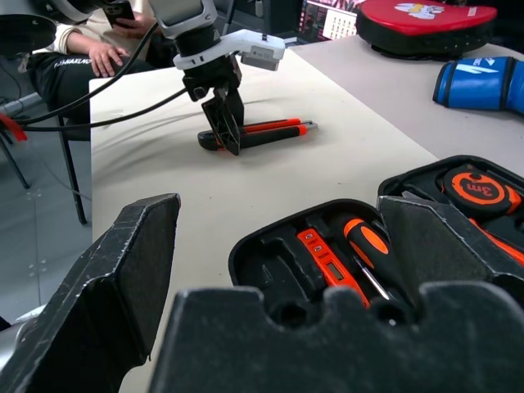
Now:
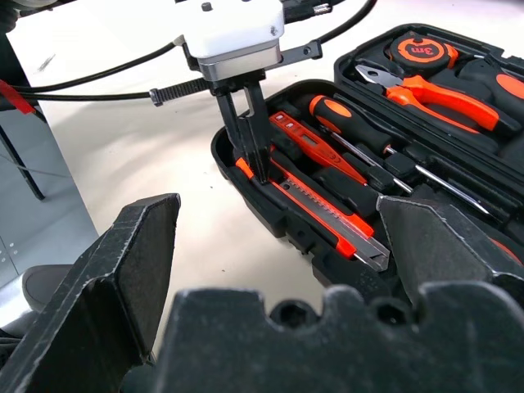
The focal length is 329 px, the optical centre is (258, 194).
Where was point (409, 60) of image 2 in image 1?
[463, 198]
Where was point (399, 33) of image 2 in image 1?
[455, 164]
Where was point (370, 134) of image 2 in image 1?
hidden
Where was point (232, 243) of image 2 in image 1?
hidden
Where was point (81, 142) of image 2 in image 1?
[113, 212]
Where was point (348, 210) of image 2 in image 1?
hidden
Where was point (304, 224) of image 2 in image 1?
hidden
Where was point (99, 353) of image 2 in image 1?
on the gripper
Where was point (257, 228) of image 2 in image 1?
hidden
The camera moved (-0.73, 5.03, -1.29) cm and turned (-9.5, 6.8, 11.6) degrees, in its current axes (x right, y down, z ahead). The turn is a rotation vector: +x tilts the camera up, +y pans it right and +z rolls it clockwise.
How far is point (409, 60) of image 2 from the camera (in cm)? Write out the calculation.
Same point in image 1: (463, 198)
Lens distortion: small
Without the rotation = (463, 198) rotated by (9.5, -6.8, -11.6) degrees = (408, 109)
Shift in y = 109 - 60 = 49 px
Pixels from centre = 109 - 194 = -85 px
Depth = (focal length × move down - pixels from centre × move ahead) / shift = (329 × 5.03 - (-85) × (-1.29)) / 49 = (1654.87 - 109.65) / 49 = 1545.22 / 49 = 31.5 cm
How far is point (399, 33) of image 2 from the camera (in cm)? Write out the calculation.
Same point in image 1: (455, 164)
Lens distortion: small
Without the rotation = (455, 164) rotated by (9.5, -6.8, -11.6) degrees = (397, 77)
Shift in y = 77 - 33 = 44 px
Pixels from centre = 77 - 194 = -117 px
Depth = (focal length × move down - pixels from centre × move ahead) / shift = (329 × 5.03 - (-117) × (-1.29)) / 44 = (1654.87 - 150.93) / 44 = 1503.94 / 44 = 34.2 cm
